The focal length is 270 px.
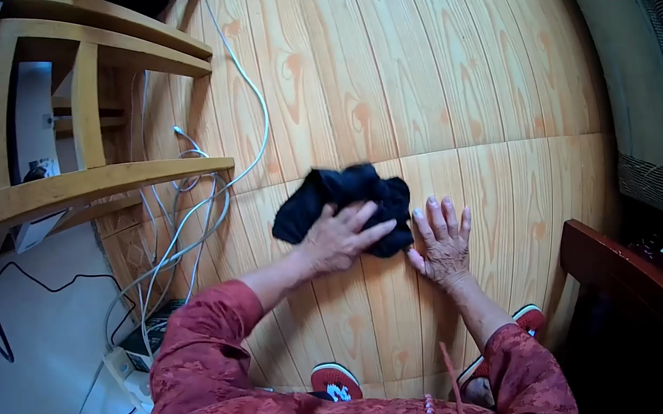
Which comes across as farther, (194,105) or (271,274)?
(194,105)

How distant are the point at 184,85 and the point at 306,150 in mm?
299

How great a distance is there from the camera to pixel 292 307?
51.3 cm

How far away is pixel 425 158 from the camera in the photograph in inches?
16.54

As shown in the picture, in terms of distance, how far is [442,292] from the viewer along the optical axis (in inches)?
18.23

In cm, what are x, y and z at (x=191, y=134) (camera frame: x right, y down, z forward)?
(-27.6, -14.6, 46.5)

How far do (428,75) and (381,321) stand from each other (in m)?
0.47

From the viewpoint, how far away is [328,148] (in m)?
0.44

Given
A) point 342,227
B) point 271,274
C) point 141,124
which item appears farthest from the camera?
point 141,124

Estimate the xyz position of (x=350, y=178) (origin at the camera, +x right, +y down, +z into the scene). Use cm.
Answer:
(2.8, -4.2, 39.9)

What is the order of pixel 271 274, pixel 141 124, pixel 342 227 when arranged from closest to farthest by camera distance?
pixel 271 274, pixel 342 227, pixel 141 124

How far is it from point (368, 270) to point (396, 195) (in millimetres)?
149

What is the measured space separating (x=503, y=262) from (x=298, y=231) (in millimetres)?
402

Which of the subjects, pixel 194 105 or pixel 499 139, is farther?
pixel 194 105

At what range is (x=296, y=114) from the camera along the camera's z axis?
1.414ft

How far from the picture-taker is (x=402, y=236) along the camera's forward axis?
43.1 cm

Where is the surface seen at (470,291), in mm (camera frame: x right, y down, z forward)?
(230, 136, 381)

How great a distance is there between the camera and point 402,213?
420 mm

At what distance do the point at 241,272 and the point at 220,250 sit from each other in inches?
2.47

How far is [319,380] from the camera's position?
1.672 ft

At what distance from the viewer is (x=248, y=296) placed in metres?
0.34

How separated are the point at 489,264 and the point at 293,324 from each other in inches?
16.45

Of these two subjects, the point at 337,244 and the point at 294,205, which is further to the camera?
the point at 294,205
